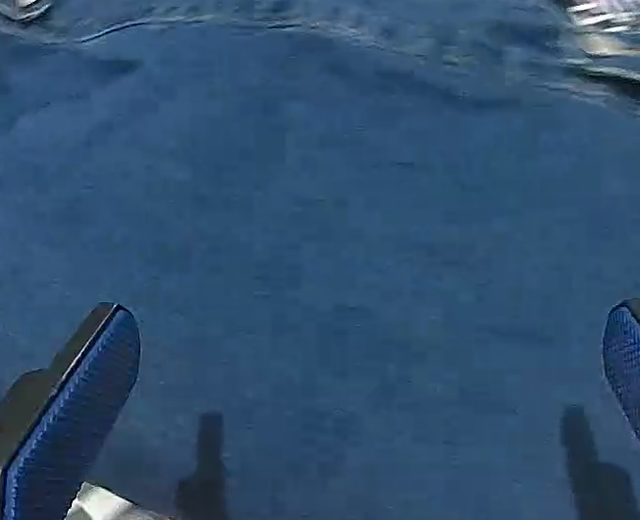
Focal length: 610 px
### I'd like the distance from the camera to the surface at x=416, y=72. I need it in metres.
~0.225 m.

### 0.5 m — is the surface at x=133, y=195 closer than that to the camera? Return a boolean.
True

### what's the real distance the surface at x=133, y=195 to the surface at x=572, y=29
I need it in metres.
~0.199 m.

### Which one is closer up, the surface at x=517, y=110 or the surface at x=65, y=96?
The surface at x=517, y=110.

### Now find how far the surface at x=59, y=17 is from the surface at x=517, y=110. I need it in metres.
~0.255 m.

### What's the camera's distance to the surface at x=572, y=29? I need it in metres.
~0.229 m.

